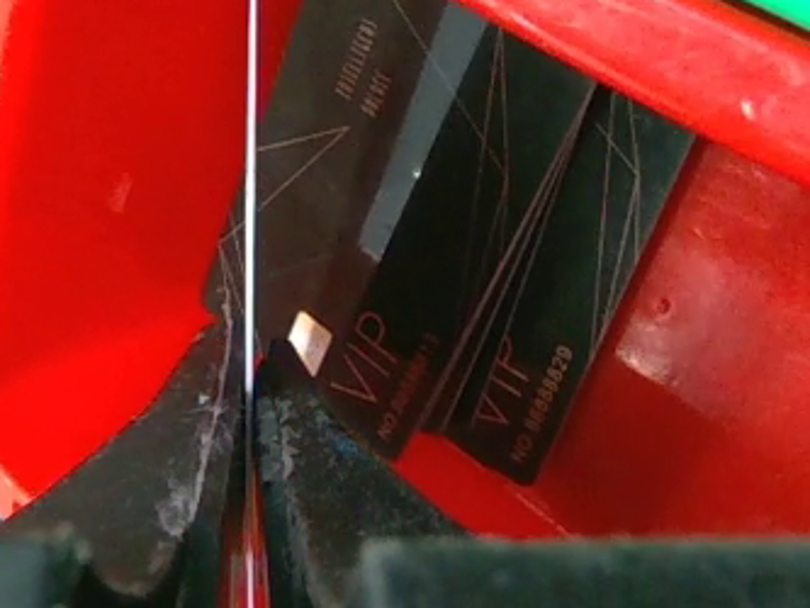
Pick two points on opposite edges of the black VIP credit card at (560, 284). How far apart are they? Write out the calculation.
Physical size ≈ 1.7 cm
Endpoints: (518, 265), (613, 308)
Apparent size = √((613 - 518)² + (308 - 265)²) = 104 px
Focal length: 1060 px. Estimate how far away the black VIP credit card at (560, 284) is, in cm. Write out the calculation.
Depth = focal length · physical size / apparent size = 1060 · 1.7 / 104 = 17.3 cm
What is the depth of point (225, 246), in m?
0.209
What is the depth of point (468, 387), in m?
0.189
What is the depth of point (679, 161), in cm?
15.9
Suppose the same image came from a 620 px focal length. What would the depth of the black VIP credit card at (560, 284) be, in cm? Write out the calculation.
Depth = focal length · physical size / apparent size = 620 · 1.7 / 104 = 10.1 cm
